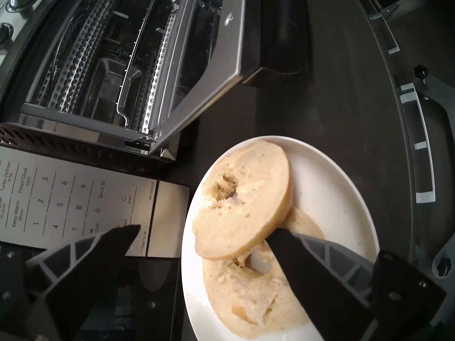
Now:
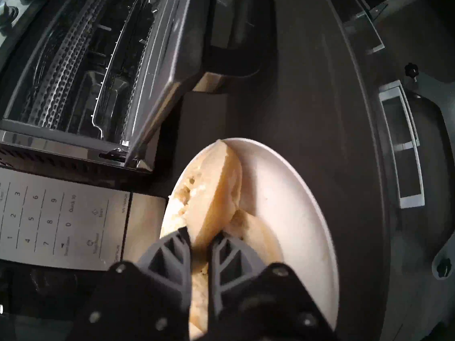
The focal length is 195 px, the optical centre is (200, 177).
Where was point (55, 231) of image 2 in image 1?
[85, 217]
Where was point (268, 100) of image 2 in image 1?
[304, 96]
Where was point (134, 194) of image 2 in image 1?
[160, 182]
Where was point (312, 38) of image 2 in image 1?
[348, 42]
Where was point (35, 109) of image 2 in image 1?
[55, 94]
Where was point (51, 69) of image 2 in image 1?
[71, 55]
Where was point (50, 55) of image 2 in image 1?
[68, 40]
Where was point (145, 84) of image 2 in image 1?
[170, 74]
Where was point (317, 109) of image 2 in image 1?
[355, 109]
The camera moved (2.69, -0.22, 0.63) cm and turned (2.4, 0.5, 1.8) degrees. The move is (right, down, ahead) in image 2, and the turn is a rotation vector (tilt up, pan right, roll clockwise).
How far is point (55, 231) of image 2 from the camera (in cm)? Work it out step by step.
Match in image 1: (85, 217)
Lens distortion: too large to triangulate
Depth by eye ~ 16.9 cm
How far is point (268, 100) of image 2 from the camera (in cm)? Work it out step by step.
Match in image 1: (304, 96)
Lens distortion: too large to triangulate
Depth by eye ~ 13.8 cm
